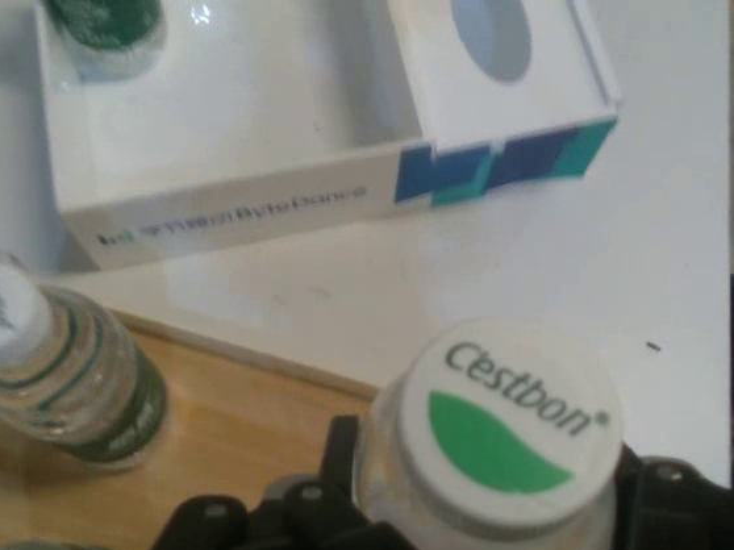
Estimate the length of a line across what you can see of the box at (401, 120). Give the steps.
True span ≈ 29.7 cm
Edge pixels: (49, 138), (615, 110)
Apparent span = √((615 − 49)² + (138 − 110)²) = 567 px
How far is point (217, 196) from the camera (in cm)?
42.3
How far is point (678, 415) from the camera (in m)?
0.443
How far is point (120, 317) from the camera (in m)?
0.460
